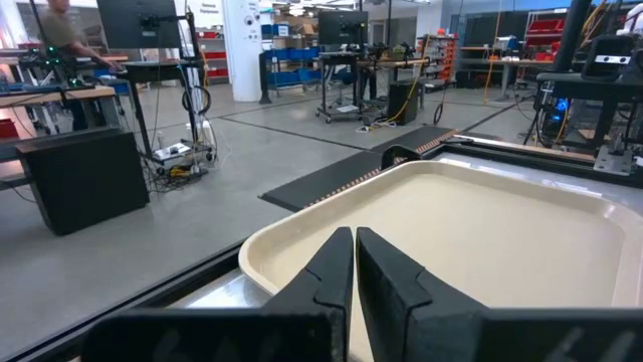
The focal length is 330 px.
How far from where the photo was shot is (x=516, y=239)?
1.393 feet

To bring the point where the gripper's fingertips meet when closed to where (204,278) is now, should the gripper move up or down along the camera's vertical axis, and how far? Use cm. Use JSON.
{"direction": "down", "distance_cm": 8.9}

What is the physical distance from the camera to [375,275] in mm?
78

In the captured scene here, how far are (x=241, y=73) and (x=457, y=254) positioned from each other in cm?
497.8

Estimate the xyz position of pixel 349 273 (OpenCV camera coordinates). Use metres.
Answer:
(0.006, 0.020, 0.073)

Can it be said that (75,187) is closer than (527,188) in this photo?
No

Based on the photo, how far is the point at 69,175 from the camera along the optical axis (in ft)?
6.552

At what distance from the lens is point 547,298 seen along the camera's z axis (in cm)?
32.7

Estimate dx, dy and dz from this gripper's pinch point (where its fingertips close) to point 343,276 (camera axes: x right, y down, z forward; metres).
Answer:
(-0.006, 0.001, -0.039)

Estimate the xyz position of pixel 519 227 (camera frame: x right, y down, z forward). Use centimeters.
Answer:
(27.3, 6.2, 45.1)

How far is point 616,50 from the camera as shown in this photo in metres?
0.460

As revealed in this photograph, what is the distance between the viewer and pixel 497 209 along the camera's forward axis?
503 millimetres

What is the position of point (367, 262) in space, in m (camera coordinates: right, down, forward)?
(0.011, 0.021, 0.085)

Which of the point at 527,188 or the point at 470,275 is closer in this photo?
the point at 470,275

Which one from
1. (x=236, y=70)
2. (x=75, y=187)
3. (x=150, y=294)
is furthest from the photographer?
(x=236, y=70)

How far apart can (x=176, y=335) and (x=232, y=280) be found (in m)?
0.356

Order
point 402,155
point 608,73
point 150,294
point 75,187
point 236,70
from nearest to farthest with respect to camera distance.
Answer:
point 150,294 < point 608,73 < point 402,155 < point 75,187 < point 236,70

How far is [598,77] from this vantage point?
1.588 feet

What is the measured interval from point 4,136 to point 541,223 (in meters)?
2.938

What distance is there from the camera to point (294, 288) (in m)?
0.064

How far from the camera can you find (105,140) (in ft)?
6.951

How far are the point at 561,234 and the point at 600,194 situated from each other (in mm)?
194

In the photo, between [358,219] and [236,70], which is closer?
[358,219]

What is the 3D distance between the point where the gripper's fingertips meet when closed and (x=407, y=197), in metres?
0.462

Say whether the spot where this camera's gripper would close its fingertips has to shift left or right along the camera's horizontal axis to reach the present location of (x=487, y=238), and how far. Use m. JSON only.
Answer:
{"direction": "right", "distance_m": 0.207}

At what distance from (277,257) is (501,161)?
1.848 feet

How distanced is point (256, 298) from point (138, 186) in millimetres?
2361
